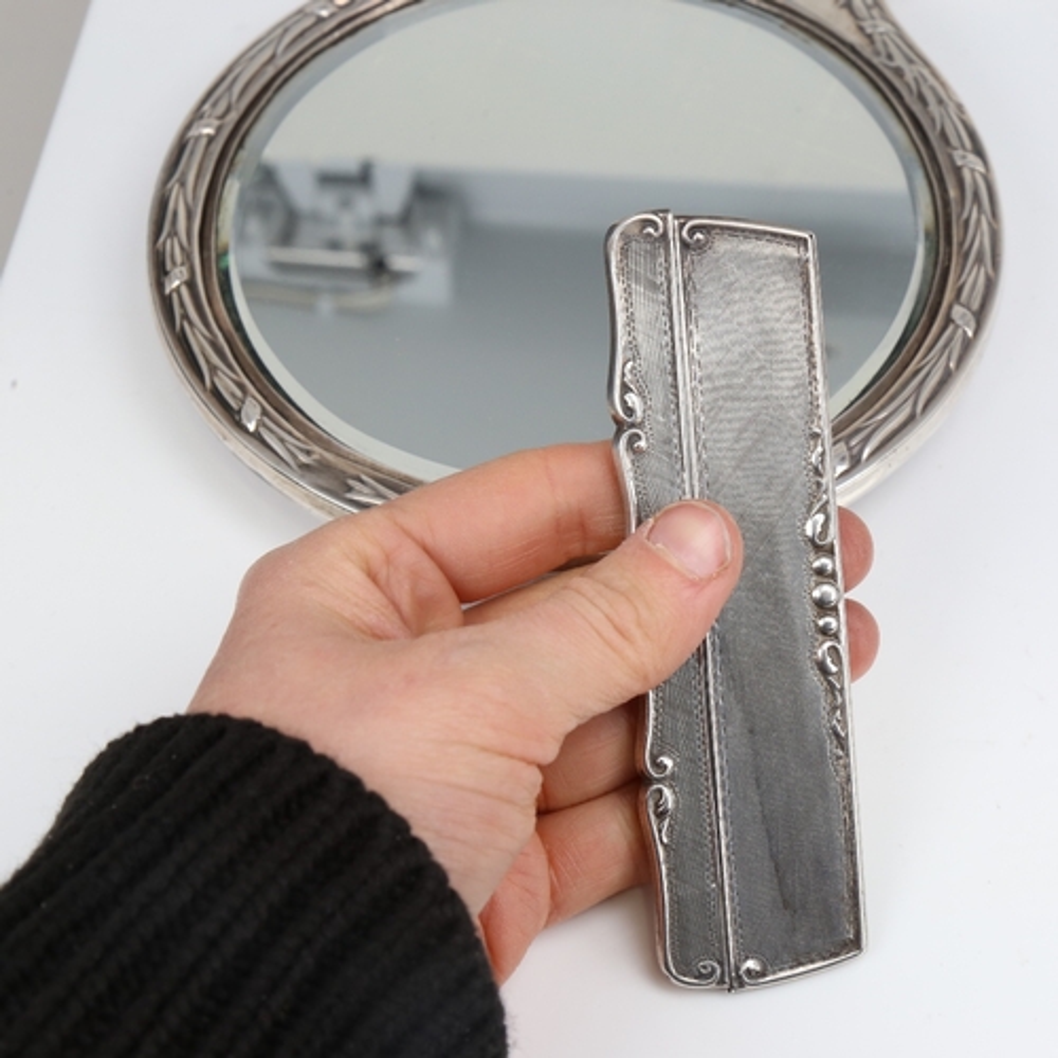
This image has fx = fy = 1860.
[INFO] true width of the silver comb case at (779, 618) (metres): 0.04
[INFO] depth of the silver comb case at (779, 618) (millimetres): 352
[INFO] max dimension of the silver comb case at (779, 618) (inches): 6
